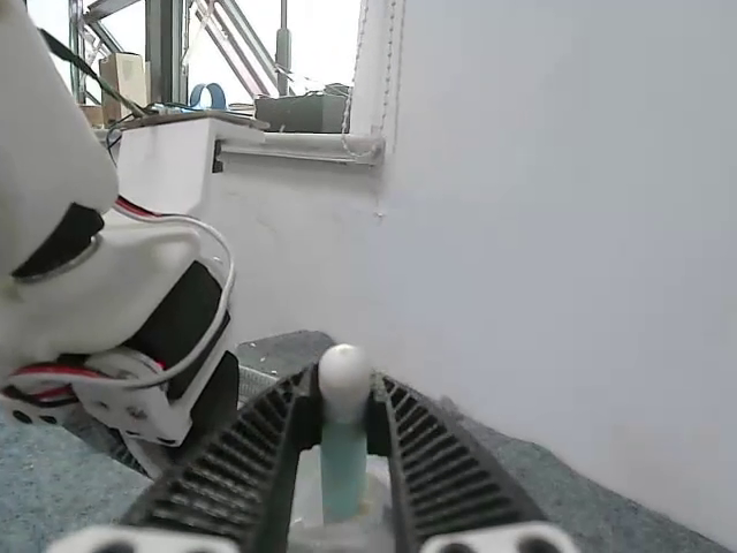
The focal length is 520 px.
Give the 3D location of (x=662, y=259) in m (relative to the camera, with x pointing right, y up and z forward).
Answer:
(0.211, 0.013, 0.389)

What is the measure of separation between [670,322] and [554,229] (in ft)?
0.382

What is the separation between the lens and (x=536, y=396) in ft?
1.532

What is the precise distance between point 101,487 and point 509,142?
430 mm

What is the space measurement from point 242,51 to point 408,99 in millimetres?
640

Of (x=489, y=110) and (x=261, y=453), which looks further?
(x=489, y=110)

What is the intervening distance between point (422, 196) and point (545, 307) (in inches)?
7.05

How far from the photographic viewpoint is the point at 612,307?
16.43 inches

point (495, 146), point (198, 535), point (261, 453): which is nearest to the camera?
point (198, 535)

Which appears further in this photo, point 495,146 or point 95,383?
point 495,146

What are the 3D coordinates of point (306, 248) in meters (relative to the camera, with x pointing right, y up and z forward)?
(-0.100, 0.040, 0.711)

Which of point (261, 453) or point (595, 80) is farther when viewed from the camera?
point (595, 80)

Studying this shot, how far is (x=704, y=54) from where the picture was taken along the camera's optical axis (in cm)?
36.1

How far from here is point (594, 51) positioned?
0.416 meters

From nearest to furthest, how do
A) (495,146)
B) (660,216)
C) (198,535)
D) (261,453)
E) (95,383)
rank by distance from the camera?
1. (198,535)
2. (261,453)
3. (95,383)
4. (660,216)
5. (495,146)

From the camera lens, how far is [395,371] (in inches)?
23.43

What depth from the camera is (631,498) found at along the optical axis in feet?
1.332

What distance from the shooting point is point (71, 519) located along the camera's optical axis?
336 mm

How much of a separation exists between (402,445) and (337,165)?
1.911ft

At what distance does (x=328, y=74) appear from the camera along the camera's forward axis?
0.825 meters

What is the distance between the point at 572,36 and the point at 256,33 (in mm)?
744

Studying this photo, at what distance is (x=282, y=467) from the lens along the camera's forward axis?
0.095 m

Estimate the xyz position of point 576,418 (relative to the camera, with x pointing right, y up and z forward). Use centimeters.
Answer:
(16.7, -12.0, 44.1)
